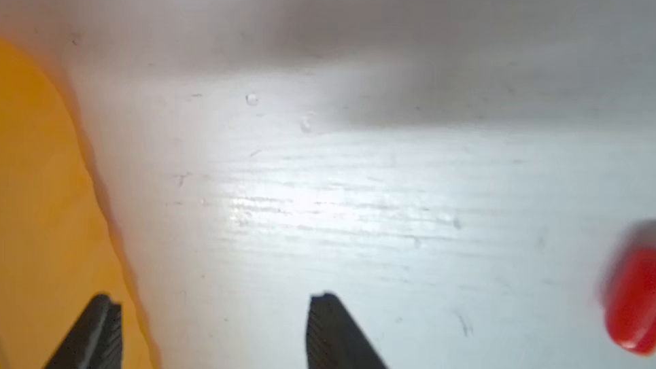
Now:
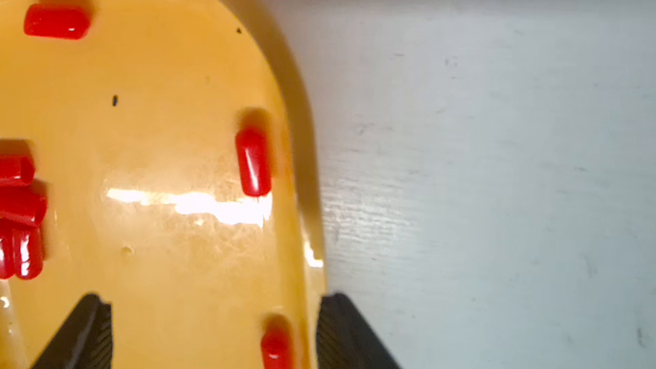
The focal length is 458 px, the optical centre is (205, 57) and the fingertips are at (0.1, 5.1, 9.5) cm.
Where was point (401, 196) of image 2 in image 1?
[236, 249]
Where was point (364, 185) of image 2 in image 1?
[196, 240]
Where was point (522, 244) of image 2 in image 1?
[379, 299]
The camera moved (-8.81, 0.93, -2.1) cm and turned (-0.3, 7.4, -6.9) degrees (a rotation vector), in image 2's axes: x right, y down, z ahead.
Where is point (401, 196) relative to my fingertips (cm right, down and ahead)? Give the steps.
Match in image 1: (236, 249)
Lens distortion: small
Corrected for the turn = (236, 249) rotated by (0.3, -7.4, 6.9) degrees = (154, 246)
Shift in x = 154 - 401 = -247 px
Pixels from centre = 154 - 205 = -51 px
Depth = (focal length * move right - pixels from centre * move ahead) / shift = (458 * (-8.81) - (-51) * (-2.1)) / (-247) = (-4034.98 - 107.1) / (-247) = -4142.08 / (-247) = 16.8 cm
Right of the camera ~ 7.2 cm
Down from the camera ~ 4.8 cm
From the fingertips = (right, down, depth) - fingertips = (7.2, 4.8, 16.8) - (0.1, 5.1, 9.5) = (7.1, -0.3, 7.3) cm
Between the fingers? no
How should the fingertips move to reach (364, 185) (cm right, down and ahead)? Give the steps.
Match in image 1: (196, 240)
Lens distortion: small
Corrected for the turn = (196, 240) rotated by (0.3, -7.4, 6.9) degrees = (114, 234)
Shift in x = 114 - 364 = -250 px
Pixels from centre = 114 - 205 = -91 px
Depth = (focal length * move right - pixels from centre * move ahead) / shift = (458 * (-8.81) - (-91) * (-2.1)) / (-250) = (-4034.98 - 191.1) / (-250) = -4226.08 / (-250) = 16.9 cm
Right of the camera ~ 5.9 cm
Down from the camera ~ 4.4 cm
From the fingertips = (right, down, depth) - fingertips = (5.9, 4.4, 16.9) - (0.1, 5.1, 9.5) = (5.8, -0.7, 7.4) cm
Between the fingers? no
